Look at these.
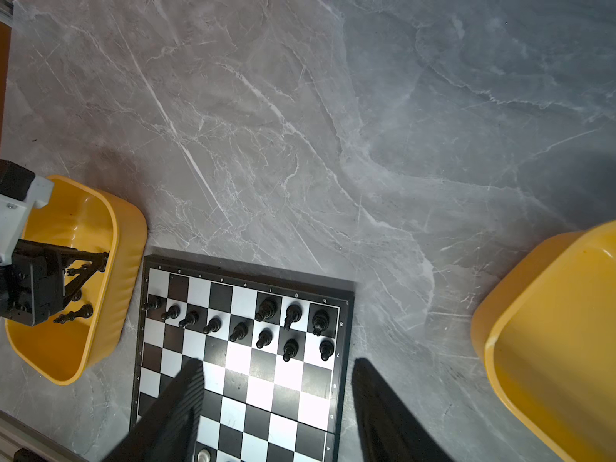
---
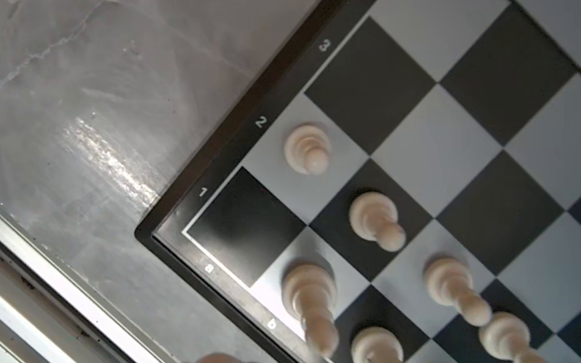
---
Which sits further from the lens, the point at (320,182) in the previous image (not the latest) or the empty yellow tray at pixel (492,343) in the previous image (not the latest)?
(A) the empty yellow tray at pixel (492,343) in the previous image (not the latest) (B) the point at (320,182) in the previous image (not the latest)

B

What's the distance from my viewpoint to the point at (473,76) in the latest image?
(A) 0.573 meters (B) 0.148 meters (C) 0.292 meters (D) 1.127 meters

B

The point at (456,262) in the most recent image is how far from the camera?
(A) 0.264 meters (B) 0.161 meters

B

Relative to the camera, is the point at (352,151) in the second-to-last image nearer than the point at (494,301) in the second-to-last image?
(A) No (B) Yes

A

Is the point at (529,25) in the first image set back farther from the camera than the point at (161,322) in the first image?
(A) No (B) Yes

A

